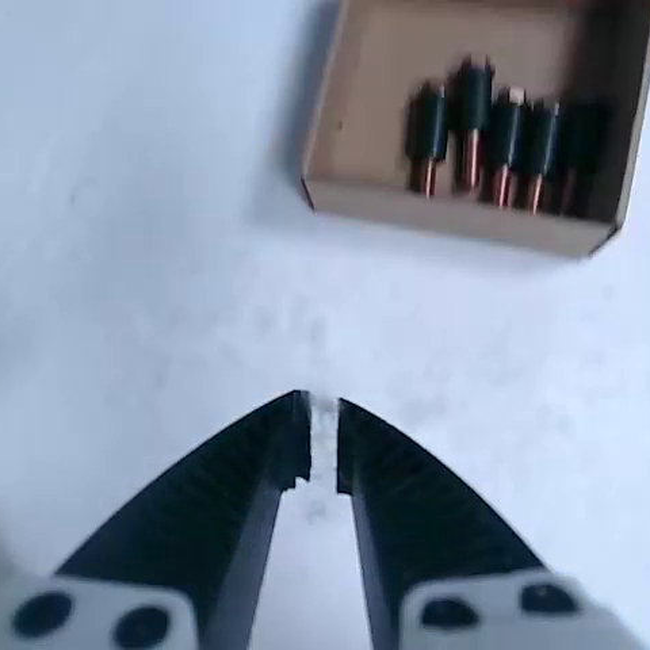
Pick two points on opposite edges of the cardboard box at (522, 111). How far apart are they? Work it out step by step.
True span ≈ 15.2 cm
Edge pixels: (325, 76), (640, 132)
Apparent span = √((640 − 325)² + (132 − 76)²) = 320 px
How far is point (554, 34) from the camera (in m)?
0.343
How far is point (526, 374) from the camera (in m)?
0.313
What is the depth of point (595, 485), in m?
0.300
